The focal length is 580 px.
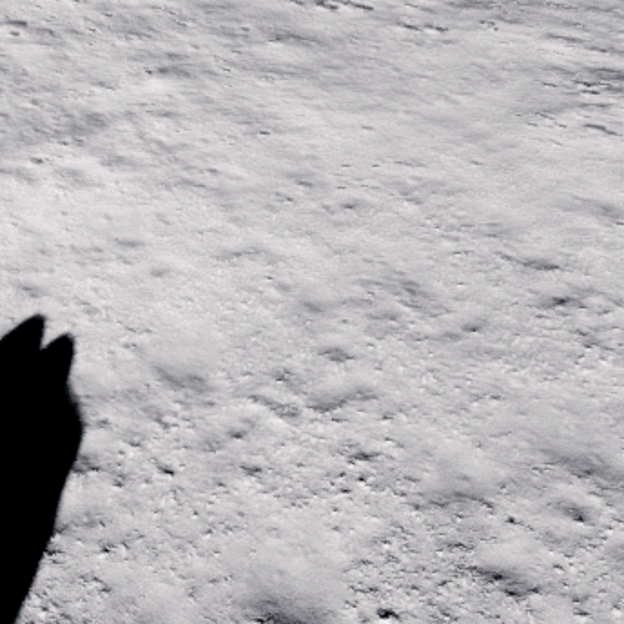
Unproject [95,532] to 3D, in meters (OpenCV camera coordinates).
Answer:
(-2.85, 2.89, 7.37)

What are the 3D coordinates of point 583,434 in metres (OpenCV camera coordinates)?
(3.68, 1.68, 8.07)

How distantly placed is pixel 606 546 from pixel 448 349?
138 inches

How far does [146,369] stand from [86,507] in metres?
2.50

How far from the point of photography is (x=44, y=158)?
13.7 metres

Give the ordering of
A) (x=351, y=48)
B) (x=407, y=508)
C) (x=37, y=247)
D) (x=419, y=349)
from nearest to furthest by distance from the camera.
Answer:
(x=407, y=508)
(x=419, y=349)
(x=37, y=247)
(x=351, y=48)

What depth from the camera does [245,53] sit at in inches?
685

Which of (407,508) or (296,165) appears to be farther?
(296,165)

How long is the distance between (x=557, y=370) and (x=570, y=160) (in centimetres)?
618

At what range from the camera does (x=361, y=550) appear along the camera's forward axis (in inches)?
278

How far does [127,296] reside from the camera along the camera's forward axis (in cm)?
1069

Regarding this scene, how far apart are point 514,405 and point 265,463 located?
12.0 ft

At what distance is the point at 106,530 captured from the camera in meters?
7.39

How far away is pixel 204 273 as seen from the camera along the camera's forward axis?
11058 millimetres

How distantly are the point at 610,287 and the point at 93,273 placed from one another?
936cm

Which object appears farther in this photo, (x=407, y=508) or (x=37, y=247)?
(x=37, y=247)

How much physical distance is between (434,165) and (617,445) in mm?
7429

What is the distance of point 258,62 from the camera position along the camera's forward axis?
16996 mm

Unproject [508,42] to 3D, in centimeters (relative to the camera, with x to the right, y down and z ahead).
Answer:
(573, -789, 1761)

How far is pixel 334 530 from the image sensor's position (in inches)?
286

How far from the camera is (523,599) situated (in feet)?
21.5

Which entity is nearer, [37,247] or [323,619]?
[323,619]

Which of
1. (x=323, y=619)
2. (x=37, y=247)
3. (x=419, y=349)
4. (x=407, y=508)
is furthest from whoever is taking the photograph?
(x=37, y=247)
